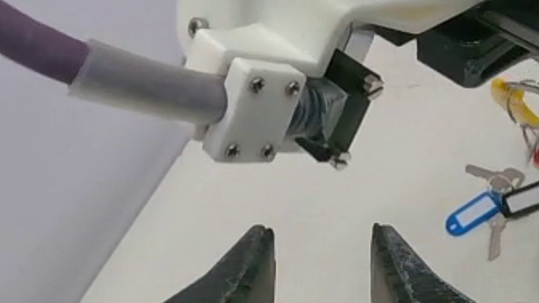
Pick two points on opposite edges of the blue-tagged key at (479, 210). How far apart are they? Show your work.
True span: about 4.8 cm
Edge pixels: (447, 231), (500, 197)
Apparent span = sqrt((500 - 447)^2 + (231 - 197)^2) = 63 px
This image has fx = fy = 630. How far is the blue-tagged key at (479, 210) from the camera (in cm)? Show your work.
Distance from the camera = focal length * true span / apparent span = 630 * 4.8 / 63 = 48.0 cm
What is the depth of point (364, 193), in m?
0.563
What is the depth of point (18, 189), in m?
0.646
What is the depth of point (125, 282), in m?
0.658
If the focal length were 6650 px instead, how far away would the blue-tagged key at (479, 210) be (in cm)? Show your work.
Distance from the camera = focal length * true span / apparent span = 6650 * 4.8 / 63 = 506.7 cm
